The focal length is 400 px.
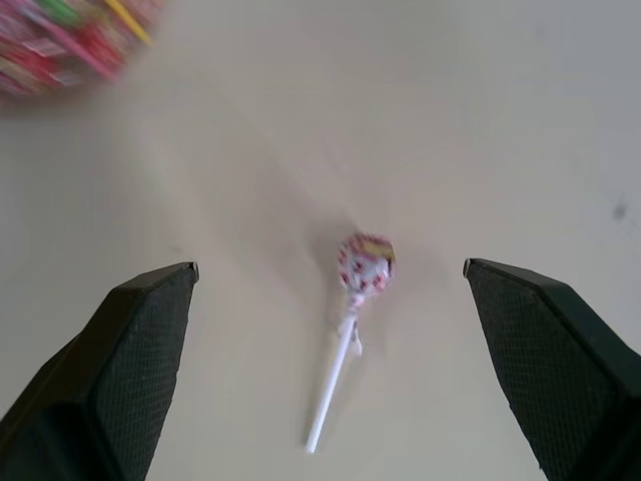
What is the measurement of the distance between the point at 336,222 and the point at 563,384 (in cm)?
11.6

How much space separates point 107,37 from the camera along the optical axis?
0.610ft

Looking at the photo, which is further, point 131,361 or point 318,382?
point 318,382

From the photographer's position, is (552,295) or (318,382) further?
(318,382)

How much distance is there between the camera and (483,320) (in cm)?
9.7

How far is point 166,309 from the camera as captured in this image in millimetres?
83

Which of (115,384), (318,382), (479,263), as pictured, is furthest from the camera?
(318,382)

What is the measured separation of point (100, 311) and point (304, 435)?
0.108 meters

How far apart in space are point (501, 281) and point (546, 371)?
0.023 metres

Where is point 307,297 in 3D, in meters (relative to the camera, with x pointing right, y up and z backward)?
(-0.003, -0.025, -0.165)

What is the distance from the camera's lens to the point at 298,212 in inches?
6.86

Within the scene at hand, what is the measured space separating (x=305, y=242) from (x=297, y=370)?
53mm

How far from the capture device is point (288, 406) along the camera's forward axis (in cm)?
15.3

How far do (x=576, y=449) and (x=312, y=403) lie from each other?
0.344 ft

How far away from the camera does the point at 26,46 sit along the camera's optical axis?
6.31 inches

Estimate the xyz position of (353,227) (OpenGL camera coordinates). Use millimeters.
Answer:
(17, 4, -173)

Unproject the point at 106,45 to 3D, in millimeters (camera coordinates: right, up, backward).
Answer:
(-99, 91, -187)

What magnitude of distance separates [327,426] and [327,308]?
0.149 ft

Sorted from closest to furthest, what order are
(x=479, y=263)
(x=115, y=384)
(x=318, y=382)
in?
(x=115, y=384) < (x=479, y=263) < (x=318, y=382)

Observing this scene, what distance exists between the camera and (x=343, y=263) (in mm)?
153

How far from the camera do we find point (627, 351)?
0.062 metres

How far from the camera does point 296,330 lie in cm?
16.1

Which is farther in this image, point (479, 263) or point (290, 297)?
point (290, 297)
